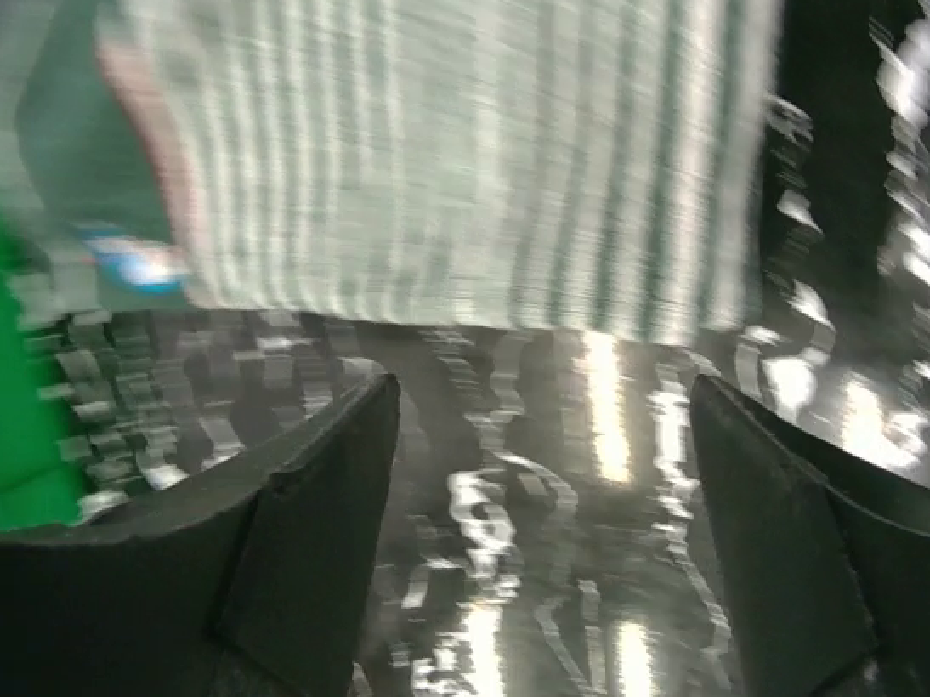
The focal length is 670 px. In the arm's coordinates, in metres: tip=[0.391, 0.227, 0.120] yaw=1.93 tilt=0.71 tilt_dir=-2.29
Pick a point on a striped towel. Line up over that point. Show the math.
Striped towel: at (459, 107)
Where the gripper would land: (650, 293)
Error right in the picture: about -0.079 m
Error up in the picture: about 0.066 m
Picture right, in the arm's axes = (cos(yaw), sin(yaw)) = (cos(1.93), sin(1.93)) = (-0.352, 0.936)
Picture up, in the arm's axes = (-sin(yaw), cos(yaw)) = (-0.936, -0.352)
Move = error right * picture right + error up * picture up = -0.079 * (-0.352, 0.936) + 0.066 * (-0.936, -0.352) = (-0.034, -0.097) m
Target = tip + move = (0.391, 0.227) + (-0.034, -0.097) = (0.357, 0.130) m
Length of the move = sqrt((-0.034)^2 + (-0.097)^2) = 0.103 m
Lined up already (within 0.02 m)? 0.103 >= 0.02, so no
